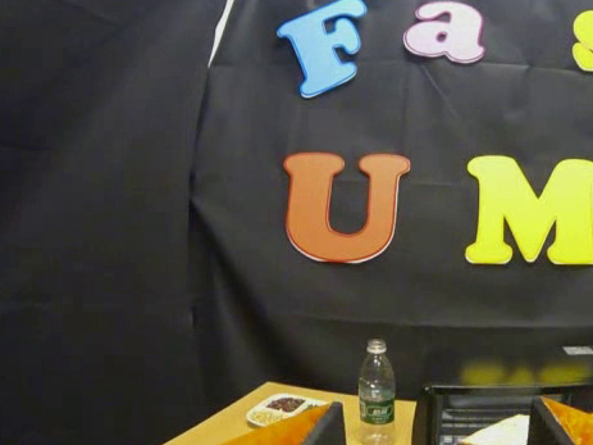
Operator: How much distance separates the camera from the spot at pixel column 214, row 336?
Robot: It's roughly 1.017 m from the lens.
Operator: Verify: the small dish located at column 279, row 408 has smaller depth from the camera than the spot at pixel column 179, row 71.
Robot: yes
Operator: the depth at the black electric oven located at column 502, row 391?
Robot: Somewhere near 0.389 m.
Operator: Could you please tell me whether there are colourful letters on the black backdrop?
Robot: Yes, there are.
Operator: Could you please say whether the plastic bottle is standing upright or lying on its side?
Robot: The plastic bottle is standing upright.
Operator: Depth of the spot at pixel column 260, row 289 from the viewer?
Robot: Maybe 0.973 m.
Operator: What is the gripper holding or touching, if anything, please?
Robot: Nothing that can be seen.
